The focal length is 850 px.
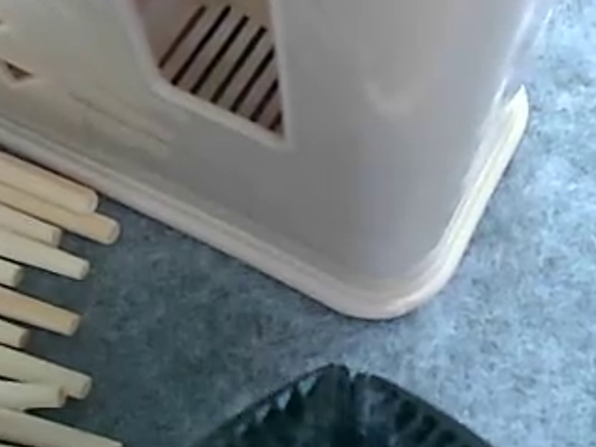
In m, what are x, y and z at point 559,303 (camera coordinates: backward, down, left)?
(-0.172, 0.017, -0.054)

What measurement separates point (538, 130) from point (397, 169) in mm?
82

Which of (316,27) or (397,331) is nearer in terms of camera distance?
(316,27)

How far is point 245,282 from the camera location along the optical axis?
176mm

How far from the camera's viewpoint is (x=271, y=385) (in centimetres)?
16.7

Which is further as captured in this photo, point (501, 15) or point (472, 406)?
point (472, 406)

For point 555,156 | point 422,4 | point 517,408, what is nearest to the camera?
point 422,4

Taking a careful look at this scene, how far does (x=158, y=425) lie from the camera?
16.5 cm

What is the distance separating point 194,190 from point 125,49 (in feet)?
0.157

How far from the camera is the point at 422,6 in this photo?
8.5cm

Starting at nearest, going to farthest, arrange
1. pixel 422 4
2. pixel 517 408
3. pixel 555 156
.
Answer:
pixel 422 4, pixel 517 408, pixel 555 156

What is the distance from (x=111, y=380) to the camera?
169 mm

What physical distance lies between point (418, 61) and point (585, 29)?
12.4 cm

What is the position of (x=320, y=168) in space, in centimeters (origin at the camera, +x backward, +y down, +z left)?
(-12.6, -0.8, -0.3)

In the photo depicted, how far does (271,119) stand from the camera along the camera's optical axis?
0.128 meters

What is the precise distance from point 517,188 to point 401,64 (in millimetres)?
96

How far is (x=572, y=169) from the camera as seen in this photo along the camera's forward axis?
18.4 centimetres

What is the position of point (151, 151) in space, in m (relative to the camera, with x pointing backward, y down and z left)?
(-0.160, -0.013, 0.027)

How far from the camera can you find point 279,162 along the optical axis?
5.25 inches

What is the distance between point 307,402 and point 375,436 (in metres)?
0.010

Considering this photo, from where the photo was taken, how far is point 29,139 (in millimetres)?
185

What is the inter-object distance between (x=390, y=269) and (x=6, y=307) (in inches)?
2.92

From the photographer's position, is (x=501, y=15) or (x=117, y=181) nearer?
(x=501, y=15)
